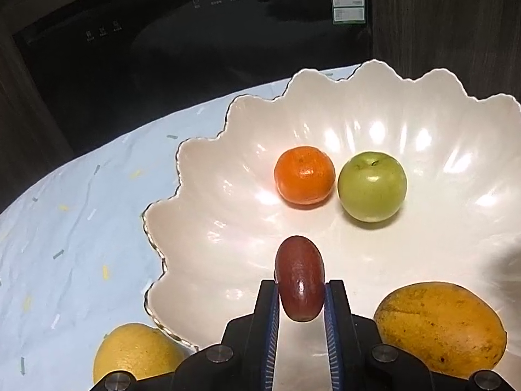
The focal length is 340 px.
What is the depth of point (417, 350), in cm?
14.9
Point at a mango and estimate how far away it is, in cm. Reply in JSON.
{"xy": [439, 327], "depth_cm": 14.7}
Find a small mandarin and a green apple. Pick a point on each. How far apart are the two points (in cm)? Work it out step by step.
Small mandarin: at (304, 175), depth ≈ 23.9 cm
Green apple: at (371, 187), depth ≈ 21.1 cm
Gap across the image ≈ 4.3 cm
Depth gap = 23.9 − 21.1 = 2.8 cm
Total distance = √(gap across the image² + depth gap²) = √(4.3² + 2.8²) = 5.1 cm
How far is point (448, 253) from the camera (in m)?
0.215
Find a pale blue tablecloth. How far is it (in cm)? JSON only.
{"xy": [47, 226], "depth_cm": 28.2}
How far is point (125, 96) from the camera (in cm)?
49.4
